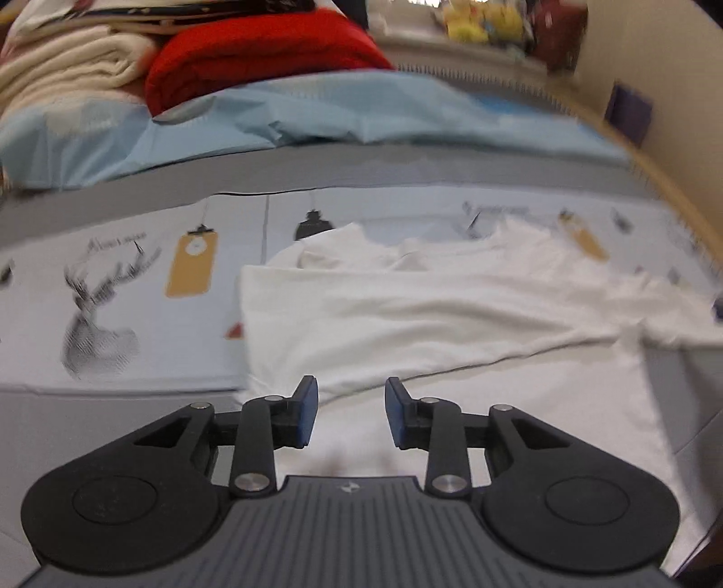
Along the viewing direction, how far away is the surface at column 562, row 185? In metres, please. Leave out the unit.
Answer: 0.577
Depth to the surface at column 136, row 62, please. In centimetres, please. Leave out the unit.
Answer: 48.7
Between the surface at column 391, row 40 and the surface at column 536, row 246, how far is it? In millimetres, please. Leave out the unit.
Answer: 992
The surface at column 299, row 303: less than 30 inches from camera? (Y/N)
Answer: Y.
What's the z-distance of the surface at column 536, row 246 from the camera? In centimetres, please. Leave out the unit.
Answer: 44.1
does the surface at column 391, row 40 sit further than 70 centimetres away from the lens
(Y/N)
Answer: Y.
